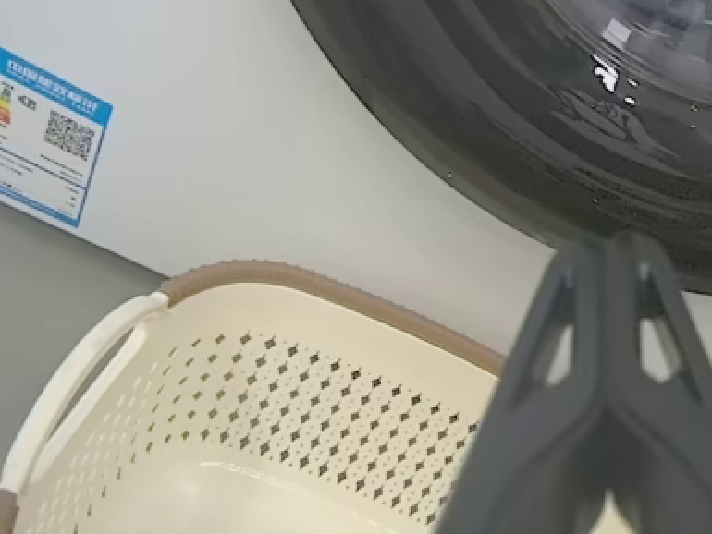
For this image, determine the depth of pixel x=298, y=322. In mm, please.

Pixel x=298, y=322 sits about 514 millimeters away.

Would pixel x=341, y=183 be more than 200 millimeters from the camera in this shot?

yep

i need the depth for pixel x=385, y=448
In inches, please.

The depth is 22.1 inches.

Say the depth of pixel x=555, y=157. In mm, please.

It's 423 millimeters away.

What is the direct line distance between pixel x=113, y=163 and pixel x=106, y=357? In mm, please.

Somewhere around 139 millimeters.

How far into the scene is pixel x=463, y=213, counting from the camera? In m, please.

Roughly 0.508 meters.

